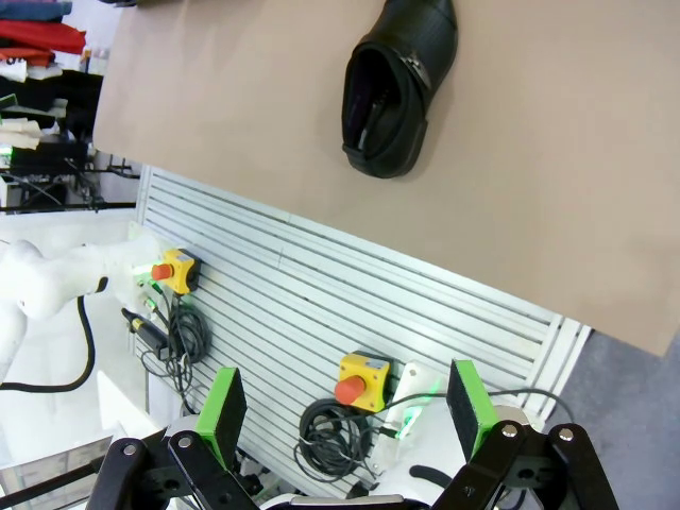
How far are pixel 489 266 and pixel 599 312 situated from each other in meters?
0.136

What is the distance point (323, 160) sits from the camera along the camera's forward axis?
0.492m

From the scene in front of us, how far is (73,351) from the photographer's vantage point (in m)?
1.648

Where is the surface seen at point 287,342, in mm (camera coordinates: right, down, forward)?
(-102, 156, 735)

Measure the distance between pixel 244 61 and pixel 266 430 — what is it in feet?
2.428

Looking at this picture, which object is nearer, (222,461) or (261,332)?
(222,461)

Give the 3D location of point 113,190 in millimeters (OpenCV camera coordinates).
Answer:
(-1645, -517, 2445)

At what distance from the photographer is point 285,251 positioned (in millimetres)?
712

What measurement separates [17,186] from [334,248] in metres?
3.276

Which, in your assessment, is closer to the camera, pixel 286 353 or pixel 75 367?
pixel 286 353

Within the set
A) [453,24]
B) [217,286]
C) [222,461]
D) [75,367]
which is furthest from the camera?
[75,367]

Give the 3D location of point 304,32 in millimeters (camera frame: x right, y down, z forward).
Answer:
(-51, -325, 481)

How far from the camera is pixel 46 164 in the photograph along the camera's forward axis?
7.526 feet

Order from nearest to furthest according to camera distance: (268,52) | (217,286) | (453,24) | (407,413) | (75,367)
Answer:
(453,24) → (268,52) → (407,413) → (217,286) → (75,367)

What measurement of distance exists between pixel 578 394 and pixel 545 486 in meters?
1.382

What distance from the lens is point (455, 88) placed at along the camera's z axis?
394mm

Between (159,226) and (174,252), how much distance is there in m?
0.133

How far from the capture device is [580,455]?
7.8cm

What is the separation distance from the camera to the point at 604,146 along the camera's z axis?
32.1 cm

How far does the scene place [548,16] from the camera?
323mm

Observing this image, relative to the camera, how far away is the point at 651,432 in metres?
0.977

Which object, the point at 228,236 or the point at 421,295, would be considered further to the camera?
the point at 228,236

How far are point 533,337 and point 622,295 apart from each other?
0.624 ft
